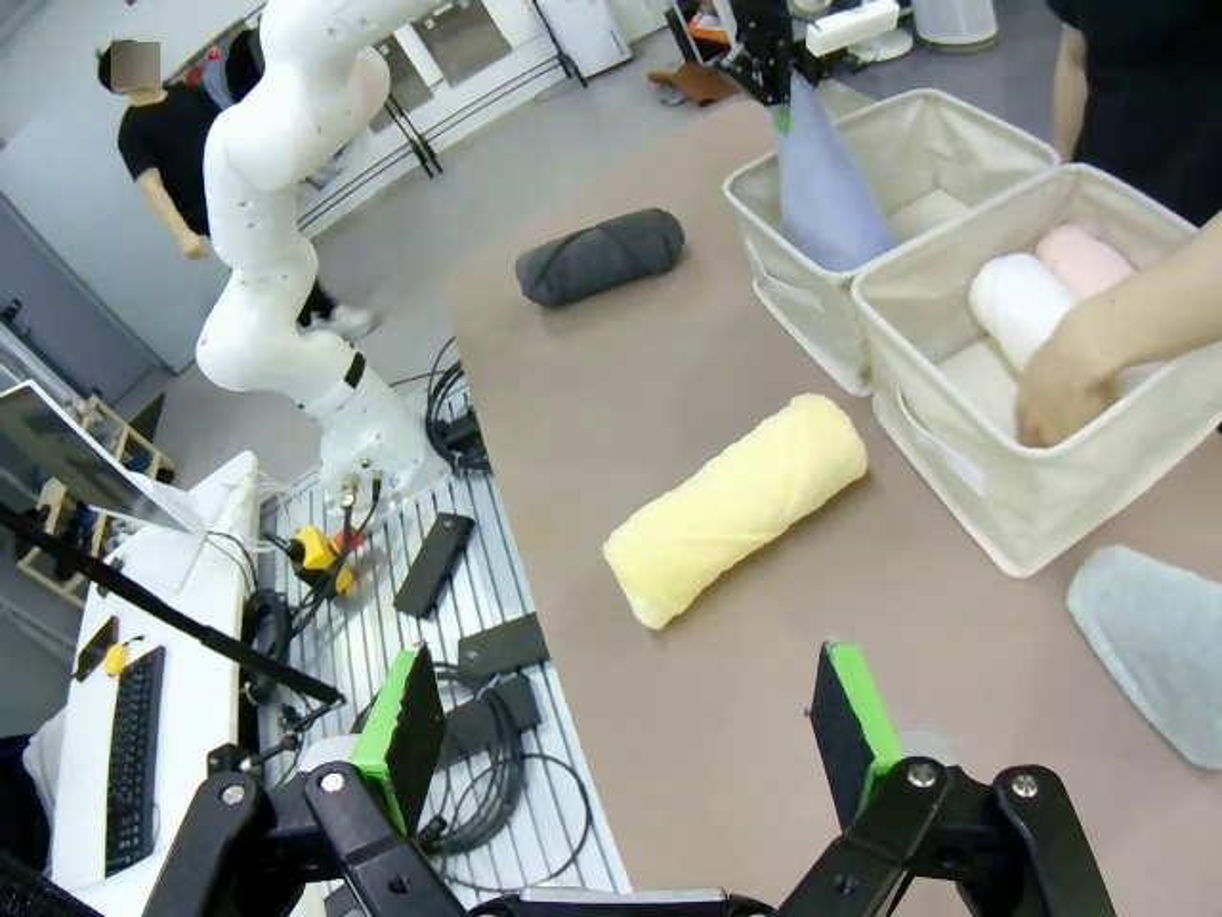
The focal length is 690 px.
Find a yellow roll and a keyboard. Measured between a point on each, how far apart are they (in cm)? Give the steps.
Yellow roll: at (804, 453), depth ~ 51.3 cm
Keyboard: at (138, 707), depth ~ 89.7 cm
Gap in the image plane ~ 99.9 cm
Depth gap = 89.7 - 51.3 = 38.4 cm
Total distance = sqrt(gap in the image plane**2 + depth gap**2) = sqrt(99.9**2 + 38.4**2) = 107.0 cm
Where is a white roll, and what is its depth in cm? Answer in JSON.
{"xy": [1020, 304], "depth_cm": 49.0}
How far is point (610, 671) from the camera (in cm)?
55.4
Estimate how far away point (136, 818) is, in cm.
76.6
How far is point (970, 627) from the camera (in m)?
0.449
